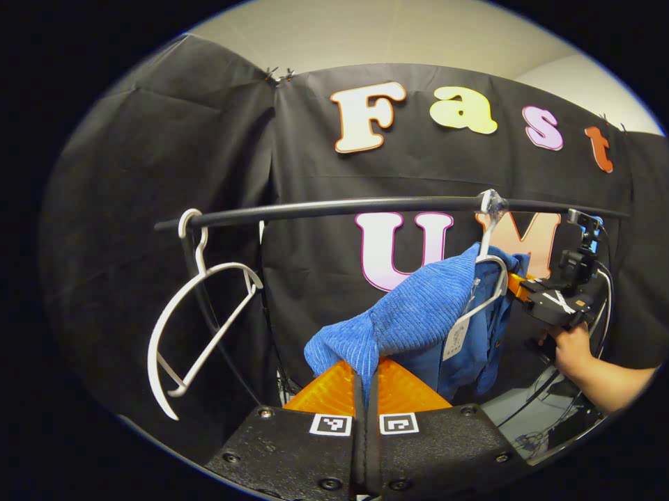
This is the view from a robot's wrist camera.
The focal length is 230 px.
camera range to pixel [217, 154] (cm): 49.3
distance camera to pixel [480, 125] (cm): 48.7
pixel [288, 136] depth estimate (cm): 69.2
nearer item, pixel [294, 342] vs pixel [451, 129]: pixel [451, 129]
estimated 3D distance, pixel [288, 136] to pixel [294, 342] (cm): 89.1
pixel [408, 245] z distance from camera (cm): 67.3
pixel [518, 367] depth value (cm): 55.9
